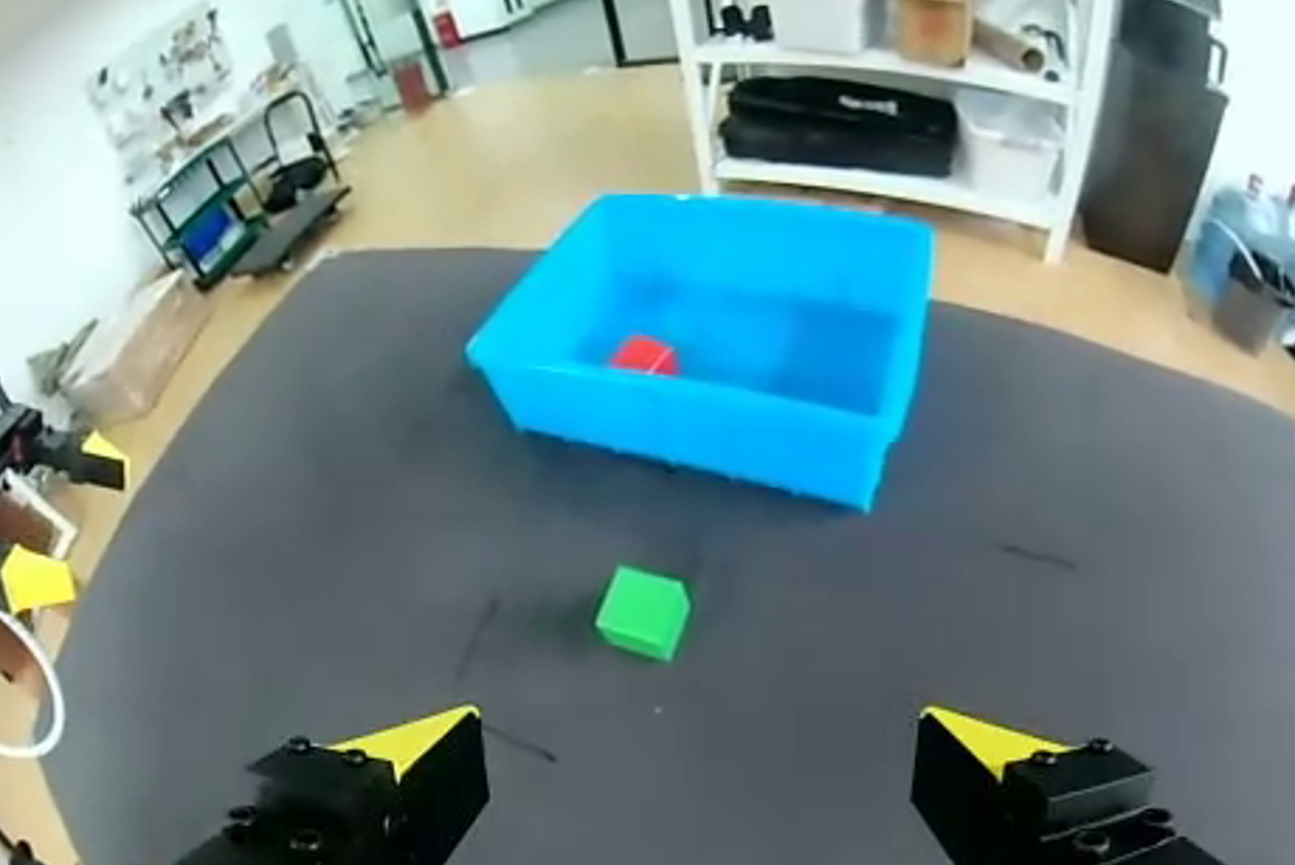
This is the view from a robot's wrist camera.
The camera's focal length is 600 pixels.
Q1. which one closer to camera, the blue plastic box at (786,305) or the green cube at (643,618)? Reply in plain English.
A1. The green cube, it seems.

Q2. Find the true width of the green cube at (643,618). Reply in plain English.
A2. The green cube at (643,618): about 0.037 metres.

